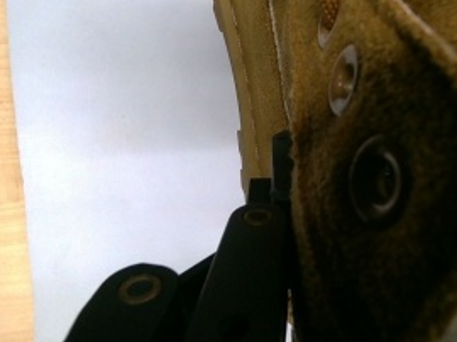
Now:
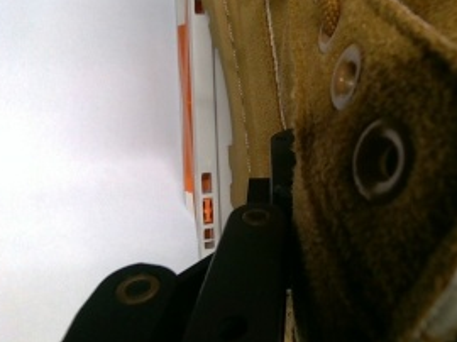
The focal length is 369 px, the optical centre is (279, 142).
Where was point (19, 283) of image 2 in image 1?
[180, 188]
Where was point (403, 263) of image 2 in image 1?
on the gripper
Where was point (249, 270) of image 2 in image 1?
on the gripper
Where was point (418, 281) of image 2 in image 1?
on the gripper
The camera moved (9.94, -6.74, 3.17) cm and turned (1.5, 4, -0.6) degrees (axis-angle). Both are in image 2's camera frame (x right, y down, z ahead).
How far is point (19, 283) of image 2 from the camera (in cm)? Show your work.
Same point in image 1: (180, 188)
Lens distortion: small
Corrected for the turn = (180, 188) rotated by (-1.5, -4, 0.6) degrees = (151, 198)
Parallax in x = 151 - 19 = 132 px
Pixels from centre = 151 - 279 = -128 px
Depth = (focal length * move right - pixels from centre * move ahead) / parallax = (369 * 9.94 - (-128) * 3.17) / 132 = (3667.86 - (-405.76)) / 132 = 4073.62 / 132 = 30.9 cm
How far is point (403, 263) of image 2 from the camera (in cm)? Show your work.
Same point in image 1: it moves with the camera, so can't triangulate
Depth by eye ≈ 5.7 cm
